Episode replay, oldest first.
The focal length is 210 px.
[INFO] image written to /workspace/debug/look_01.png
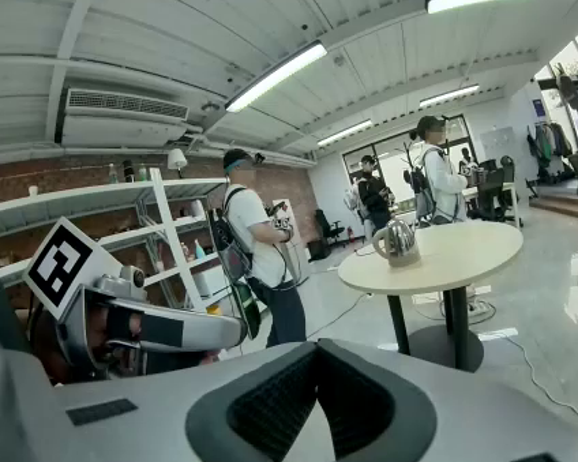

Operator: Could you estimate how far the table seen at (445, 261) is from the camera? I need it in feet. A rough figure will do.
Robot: 2 feet
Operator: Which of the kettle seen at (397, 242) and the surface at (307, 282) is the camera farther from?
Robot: the surface at (307, 282)
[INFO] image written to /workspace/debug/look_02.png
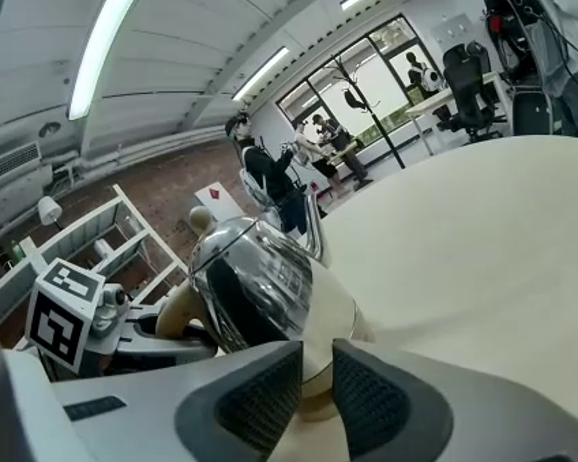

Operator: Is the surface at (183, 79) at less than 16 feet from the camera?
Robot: yes
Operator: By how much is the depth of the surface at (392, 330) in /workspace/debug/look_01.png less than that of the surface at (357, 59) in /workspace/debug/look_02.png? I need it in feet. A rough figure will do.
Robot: 8 feet
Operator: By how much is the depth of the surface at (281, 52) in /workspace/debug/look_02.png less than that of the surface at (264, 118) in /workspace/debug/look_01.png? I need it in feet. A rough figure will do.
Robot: 3 feet
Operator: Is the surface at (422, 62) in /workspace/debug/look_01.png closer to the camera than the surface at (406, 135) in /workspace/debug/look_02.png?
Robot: yes
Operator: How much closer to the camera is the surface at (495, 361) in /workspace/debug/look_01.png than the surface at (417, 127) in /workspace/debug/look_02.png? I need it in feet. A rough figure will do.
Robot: 6 feet
